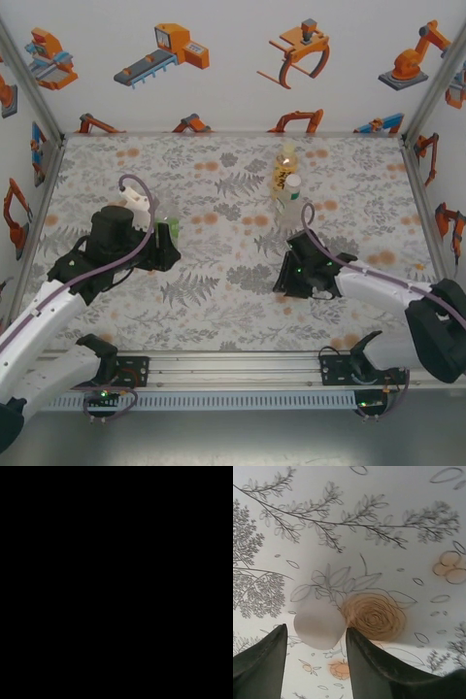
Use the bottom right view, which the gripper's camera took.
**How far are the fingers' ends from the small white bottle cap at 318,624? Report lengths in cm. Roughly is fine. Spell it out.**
One centimetre.

